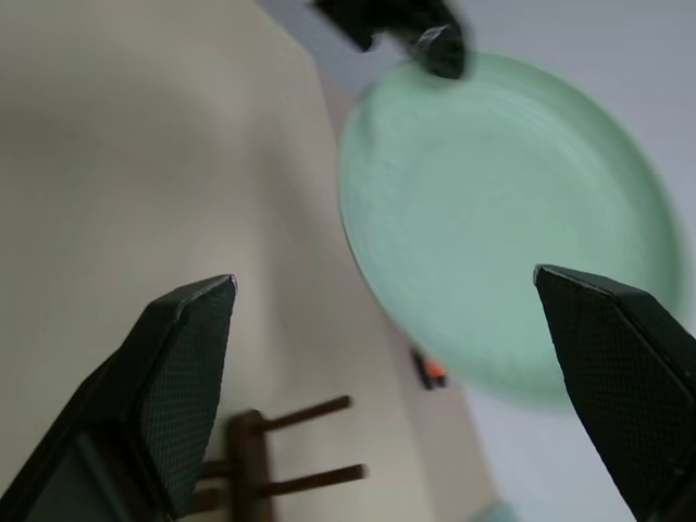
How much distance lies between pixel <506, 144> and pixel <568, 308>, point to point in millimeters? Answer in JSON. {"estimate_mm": 182}
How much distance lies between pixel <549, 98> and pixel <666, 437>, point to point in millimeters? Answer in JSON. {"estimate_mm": 232}
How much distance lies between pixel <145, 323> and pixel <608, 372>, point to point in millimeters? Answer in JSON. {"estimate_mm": 80}
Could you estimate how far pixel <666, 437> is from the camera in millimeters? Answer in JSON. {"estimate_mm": 63}
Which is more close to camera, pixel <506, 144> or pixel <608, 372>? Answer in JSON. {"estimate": "pixel <608, 372>"}
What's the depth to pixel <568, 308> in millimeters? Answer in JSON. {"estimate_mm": 88}
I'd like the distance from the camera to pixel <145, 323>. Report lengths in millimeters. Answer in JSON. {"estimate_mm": 71}
